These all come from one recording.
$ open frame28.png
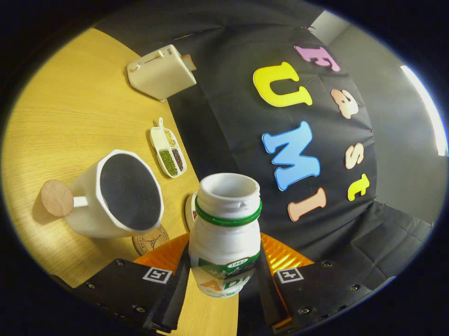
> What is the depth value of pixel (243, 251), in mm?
89 millimetres
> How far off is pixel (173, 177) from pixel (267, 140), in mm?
567 millimetres
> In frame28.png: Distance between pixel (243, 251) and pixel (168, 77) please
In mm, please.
554 millimetres
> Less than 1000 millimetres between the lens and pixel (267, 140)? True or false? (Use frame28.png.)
True
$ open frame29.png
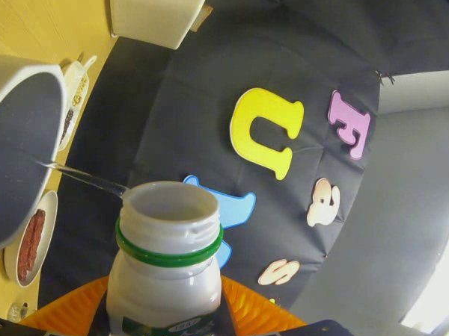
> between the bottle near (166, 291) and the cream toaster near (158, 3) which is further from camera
The cream toaster
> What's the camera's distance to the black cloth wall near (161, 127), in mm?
762 millimetres
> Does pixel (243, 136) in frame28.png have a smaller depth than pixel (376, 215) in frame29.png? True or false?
True
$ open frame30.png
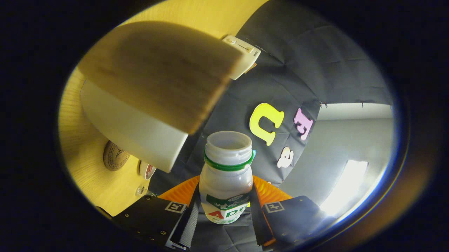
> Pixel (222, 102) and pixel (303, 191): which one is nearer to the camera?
Pixel (222, 102)
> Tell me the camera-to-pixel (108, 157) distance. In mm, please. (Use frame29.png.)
686 millimetres
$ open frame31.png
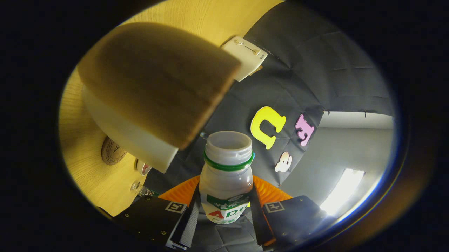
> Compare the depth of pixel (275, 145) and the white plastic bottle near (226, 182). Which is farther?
Pixel (275, 145)
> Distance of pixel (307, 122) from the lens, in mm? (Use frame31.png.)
1228 millimetres
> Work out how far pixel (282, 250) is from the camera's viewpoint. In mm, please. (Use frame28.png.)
97 millimetres
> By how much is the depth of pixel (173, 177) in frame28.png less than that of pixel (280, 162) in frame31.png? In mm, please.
683 millimetres
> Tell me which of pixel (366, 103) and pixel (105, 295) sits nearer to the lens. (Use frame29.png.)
Pixel (105, 295)
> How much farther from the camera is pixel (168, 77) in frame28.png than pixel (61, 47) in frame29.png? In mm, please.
154 millimetres
